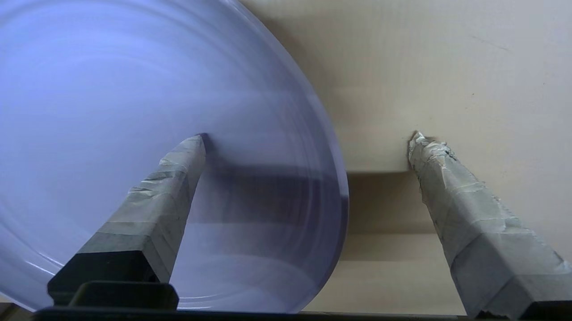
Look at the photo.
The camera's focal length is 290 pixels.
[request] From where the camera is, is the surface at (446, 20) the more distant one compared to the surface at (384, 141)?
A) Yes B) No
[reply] B) No
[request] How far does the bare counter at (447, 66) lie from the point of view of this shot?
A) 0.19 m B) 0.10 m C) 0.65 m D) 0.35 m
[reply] B) 0.10 m
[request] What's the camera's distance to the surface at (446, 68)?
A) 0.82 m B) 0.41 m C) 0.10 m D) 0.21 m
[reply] C) 0.10 m
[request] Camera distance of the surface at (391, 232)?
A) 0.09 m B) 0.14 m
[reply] B) 0.14 m
